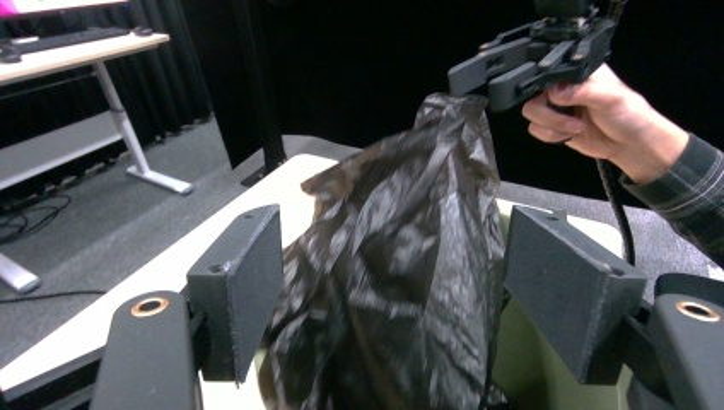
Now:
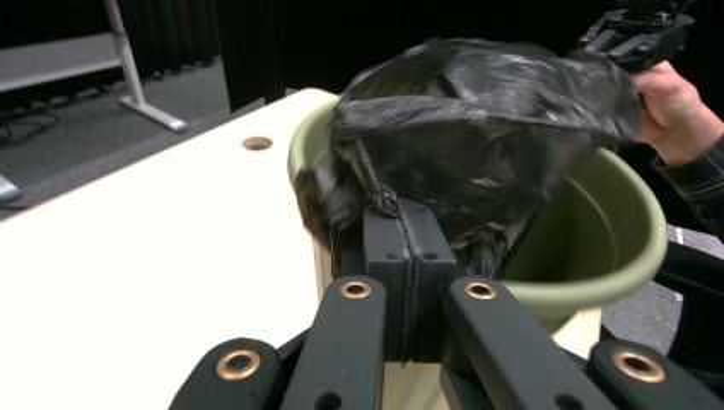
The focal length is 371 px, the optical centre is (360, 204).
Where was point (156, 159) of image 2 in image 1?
[151, 267]
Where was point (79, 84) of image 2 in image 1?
[86, 162]
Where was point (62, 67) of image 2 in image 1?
[68, 150]
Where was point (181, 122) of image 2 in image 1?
[187, 183]
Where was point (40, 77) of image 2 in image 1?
[49, 164]
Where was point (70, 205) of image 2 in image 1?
[68, 338]
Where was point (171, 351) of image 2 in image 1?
out of view
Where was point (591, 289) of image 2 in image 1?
out of view
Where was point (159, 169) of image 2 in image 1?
[155, 279]
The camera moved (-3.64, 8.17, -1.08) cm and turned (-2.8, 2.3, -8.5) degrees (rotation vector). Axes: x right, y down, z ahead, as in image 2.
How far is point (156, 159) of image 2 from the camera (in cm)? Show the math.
Same point in image 1: (151, 267)
Lens distortion: small
With the camera's turn undone = (151, 267) rotated by (2.8, -2.3, 8.5) degrees = (126, 217)
Shift in y = 217 - 159 = 58 px
Pixels from centre = 217 - 204 = 13 px
Depth = (focal length × move down - pixels from centre × move ahead) / shift = (371 × 8.17 - 13 × (-1.08)) / 58 = (3031.07 - (-14.04)) / 58 = 3045.11 / 58 = 52.5 cm
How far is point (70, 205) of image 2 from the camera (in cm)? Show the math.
Same point in image 1: (68, 338)
Lens distortion: small
With the camera's turn undone = (68, 338) rotated by (2.8, -2.3, 8.5) degrees = (32, 276)
Shift in y = 276 - 205 = 71 px
Pixels from centre = 276 - 204 = 72 px
Depth = (focal length × move down - pixels from centre × move ahead) / shift = (371 × 8.17 - 72 × (-1.08)) / 71 = (3031.07 - (-77.76)) / 71 = 3108.83 / 71 = 43.8 cm
